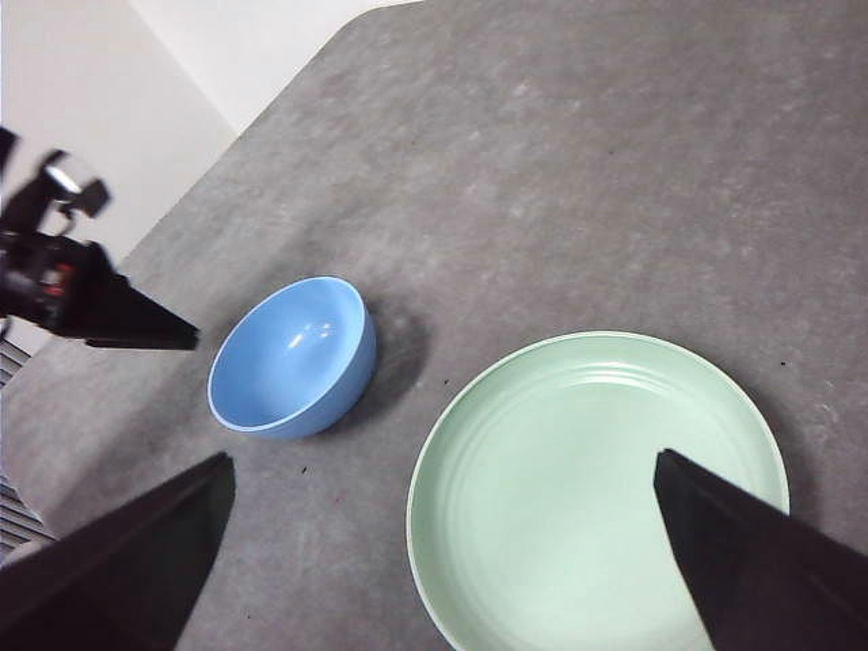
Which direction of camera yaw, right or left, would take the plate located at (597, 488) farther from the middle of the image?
Left

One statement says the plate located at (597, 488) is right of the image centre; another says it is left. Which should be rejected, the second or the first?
The second

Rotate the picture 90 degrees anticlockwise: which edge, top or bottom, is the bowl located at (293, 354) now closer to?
Bottom

